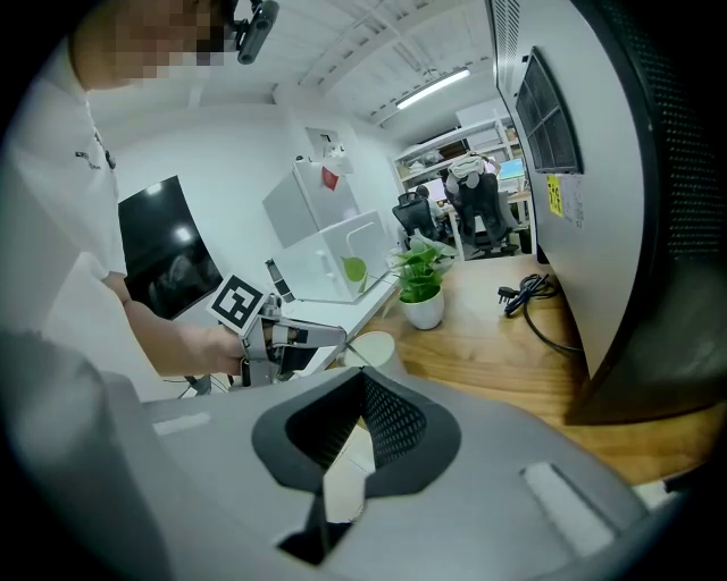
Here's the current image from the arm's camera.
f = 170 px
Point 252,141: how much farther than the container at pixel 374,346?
0.873 meters
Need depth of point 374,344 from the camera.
0.260 meters
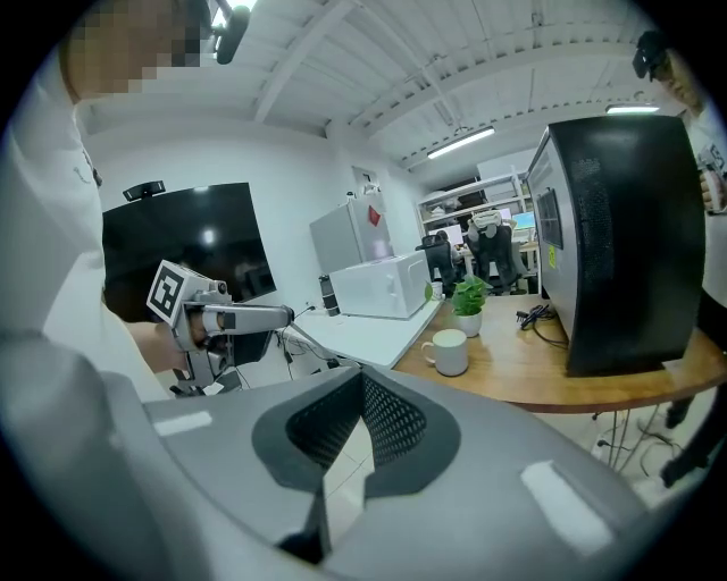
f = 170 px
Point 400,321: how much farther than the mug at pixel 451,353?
0.356 meters
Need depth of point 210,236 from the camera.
0.713 meters
